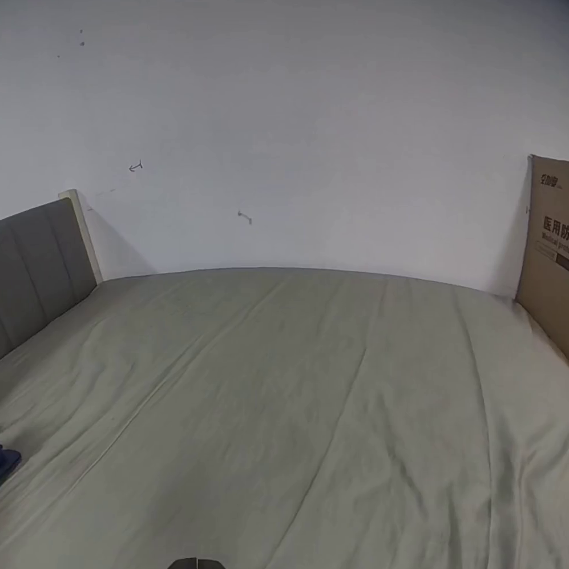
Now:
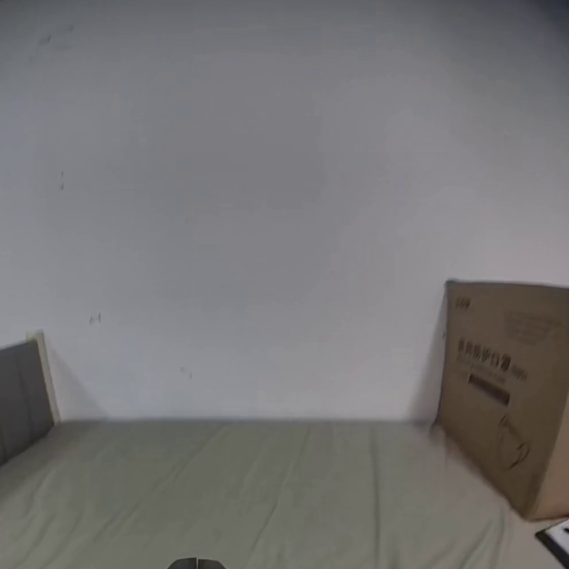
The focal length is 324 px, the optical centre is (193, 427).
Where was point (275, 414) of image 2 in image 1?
[346, 265]
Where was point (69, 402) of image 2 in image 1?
[112, 260]
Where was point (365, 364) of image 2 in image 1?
[445, 221]
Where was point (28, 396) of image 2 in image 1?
[65, 256]
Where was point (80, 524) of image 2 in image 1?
[136, 371]
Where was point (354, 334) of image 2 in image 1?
[433, 187]
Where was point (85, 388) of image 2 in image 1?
[129, 243]
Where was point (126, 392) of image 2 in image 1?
[177, 242]
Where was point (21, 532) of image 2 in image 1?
[67, 388]
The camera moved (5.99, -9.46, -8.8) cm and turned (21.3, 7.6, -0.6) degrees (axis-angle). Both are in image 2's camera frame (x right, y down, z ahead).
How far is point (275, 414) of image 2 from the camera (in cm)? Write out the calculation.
In image 1: (346, 265)
Lens distortion: too large to triangulate
Estimated depth ≈ 111.2 cm
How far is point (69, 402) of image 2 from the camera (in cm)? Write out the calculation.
In image 1: (112, 260)
Lens distortion: too large to triangulate
Estimated depth ≈ 129.0 cm
